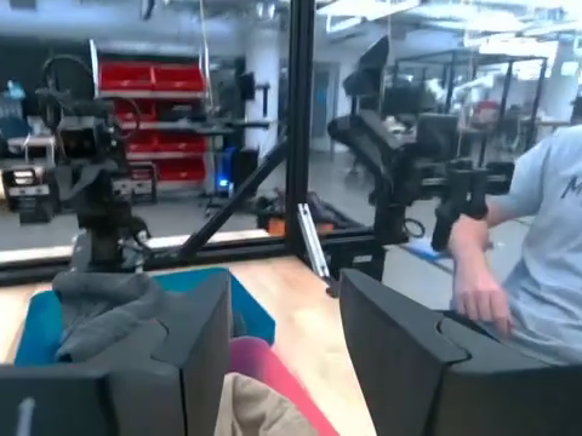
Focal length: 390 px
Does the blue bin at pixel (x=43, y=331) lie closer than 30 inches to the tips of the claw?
yes

